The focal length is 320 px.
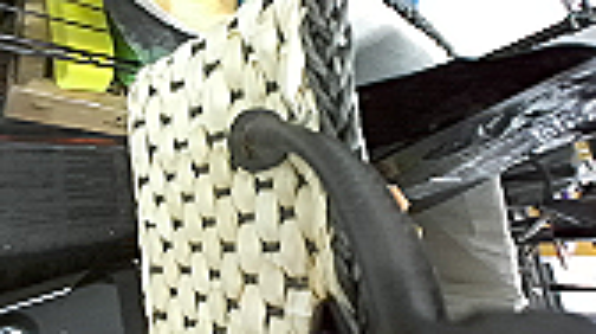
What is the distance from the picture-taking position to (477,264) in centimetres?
39.4

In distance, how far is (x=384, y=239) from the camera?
66 millimetres

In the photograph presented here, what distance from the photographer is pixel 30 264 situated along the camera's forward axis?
0.620 metres

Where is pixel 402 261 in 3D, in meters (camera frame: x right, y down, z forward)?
(0.023, 0.018, 0.067)

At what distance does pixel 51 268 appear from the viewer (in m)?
0.642

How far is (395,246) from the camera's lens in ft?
0.219

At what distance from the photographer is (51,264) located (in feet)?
2.112

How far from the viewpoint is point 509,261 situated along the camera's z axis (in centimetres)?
36.8

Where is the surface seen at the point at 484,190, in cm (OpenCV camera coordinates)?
(23.7, 1.8, 39.3)

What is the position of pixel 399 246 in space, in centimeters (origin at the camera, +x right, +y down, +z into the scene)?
(2.2, 1.5, 6.7)

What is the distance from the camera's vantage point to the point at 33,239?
2.065 ft

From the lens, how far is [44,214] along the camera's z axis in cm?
64.8
